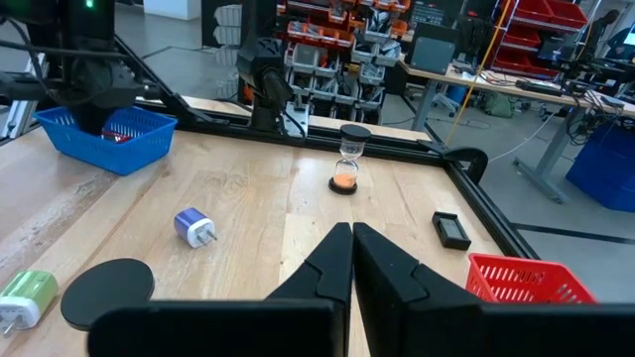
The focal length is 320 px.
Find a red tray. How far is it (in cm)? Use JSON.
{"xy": [506, 279], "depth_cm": 34.2}
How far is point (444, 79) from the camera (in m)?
1.983
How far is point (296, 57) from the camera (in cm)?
218.9
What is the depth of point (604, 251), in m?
2.000
